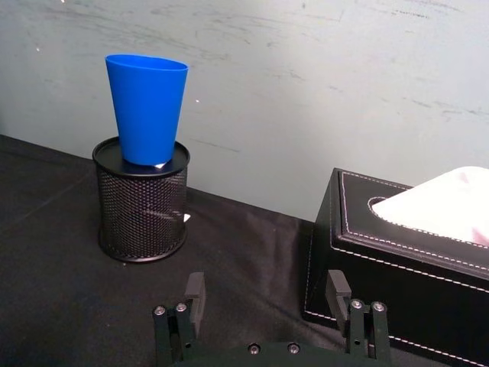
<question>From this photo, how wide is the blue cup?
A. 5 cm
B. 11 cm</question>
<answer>A. 5 cm</answer>
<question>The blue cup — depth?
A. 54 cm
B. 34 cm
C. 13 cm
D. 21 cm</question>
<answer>D. 21 cm</answer>
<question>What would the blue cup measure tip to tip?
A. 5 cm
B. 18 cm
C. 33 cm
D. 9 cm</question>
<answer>D. 9 cm</answer>
